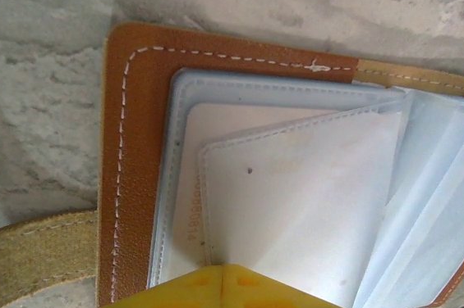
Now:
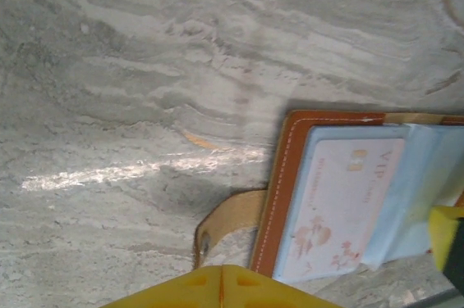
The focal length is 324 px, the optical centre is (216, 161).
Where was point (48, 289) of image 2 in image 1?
out of view
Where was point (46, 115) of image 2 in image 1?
out of view
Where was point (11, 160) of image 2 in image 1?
out of view
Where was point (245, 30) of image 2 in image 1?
out of view
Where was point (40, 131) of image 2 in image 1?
out of view
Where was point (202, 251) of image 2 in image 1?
hidden
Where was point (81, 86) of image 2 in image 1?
out of view
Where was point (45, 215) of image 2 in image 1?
out of view
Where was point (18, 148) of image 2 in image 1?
out of view
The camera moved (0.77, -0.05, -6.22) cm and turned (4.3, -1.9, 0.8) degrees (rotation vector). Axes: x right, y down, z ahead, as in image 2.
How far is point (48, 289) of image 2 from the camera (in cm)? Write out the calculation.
In image 1: out of view, so can't triangulate
Depth ≈ 14.1 cm
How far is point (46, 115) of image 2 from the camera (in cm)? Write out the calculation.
In image 1: out of view, so can't triangulate
Depth ≈ 10.9 cm
